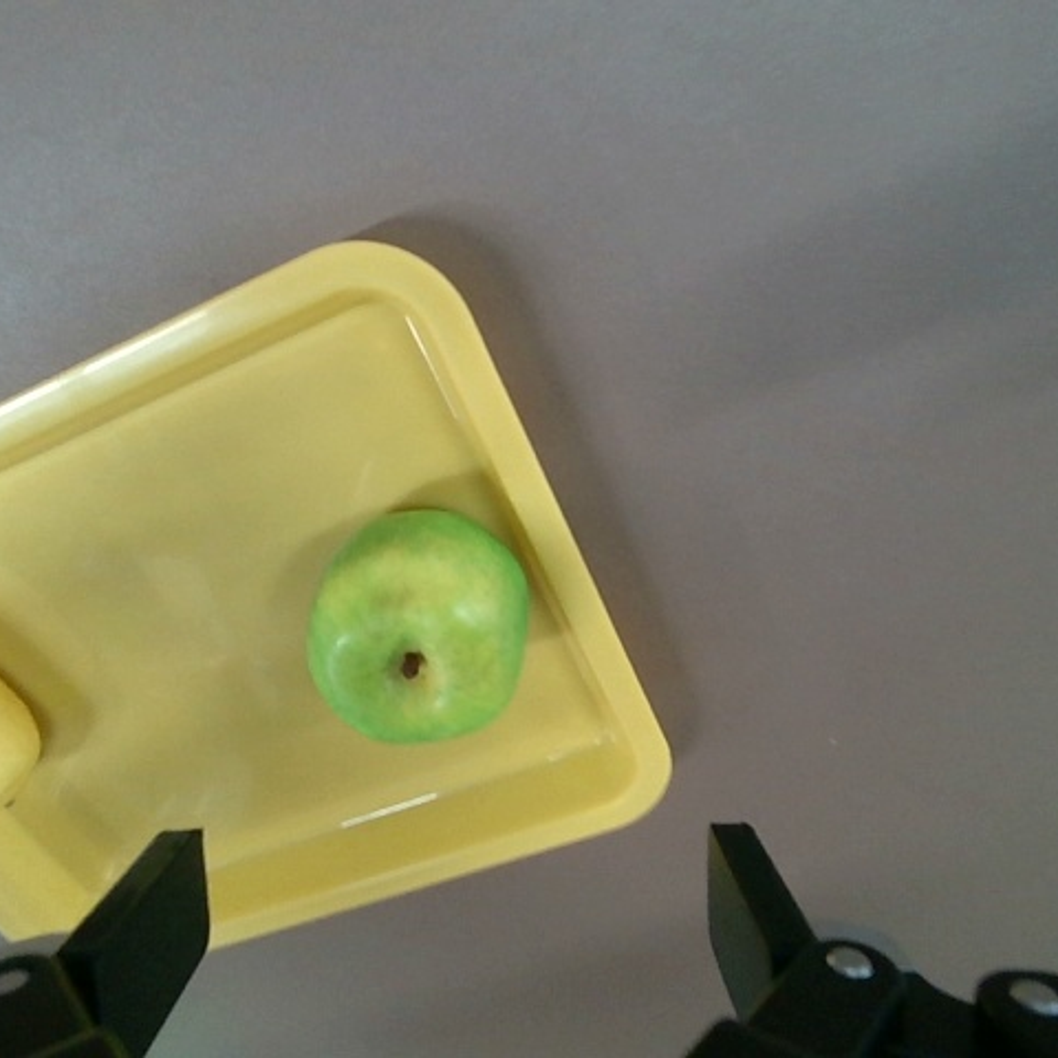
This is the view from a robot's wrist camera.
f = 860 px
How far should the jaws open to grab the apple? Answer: 7.4 cm
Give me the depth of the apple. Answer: 27.4 cm
